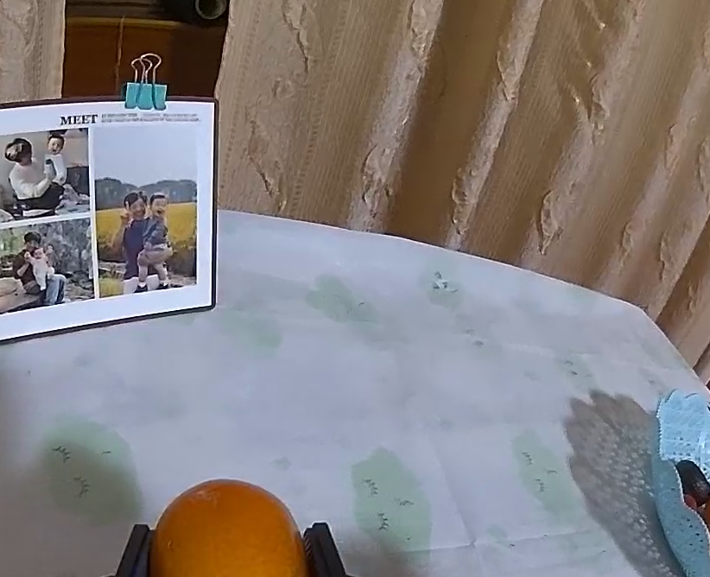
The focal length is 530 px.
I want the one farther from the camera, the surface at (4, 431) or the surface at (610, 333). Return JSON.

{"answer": "surface at (610, 333)"}

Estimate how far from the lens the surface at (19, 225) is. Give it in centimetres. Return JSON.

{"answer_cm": 26.0}

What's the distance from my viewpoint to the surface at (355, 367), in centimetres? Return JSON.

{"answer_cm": 35.2}

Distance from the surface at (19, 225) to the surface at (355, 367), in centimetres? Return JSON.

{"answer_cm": 23.0}

